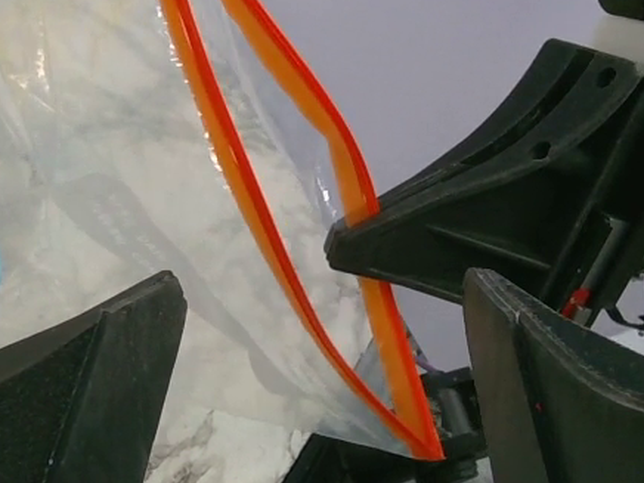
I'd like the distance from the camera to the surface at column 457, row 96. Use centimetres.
Approx. 72.7 centimetres.

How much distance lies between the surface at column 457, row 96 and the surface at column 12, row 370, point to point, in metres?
Approx. 0.707 metres.

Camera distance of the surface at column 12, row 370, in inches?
Approx. 3.4 inches.

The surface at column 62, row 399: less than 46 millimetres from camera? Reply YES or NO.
NO.

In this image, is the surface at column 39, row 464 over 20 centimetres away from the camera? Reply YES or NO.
NO.

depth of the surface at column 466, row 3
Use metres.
Approx. 0.698 metres.

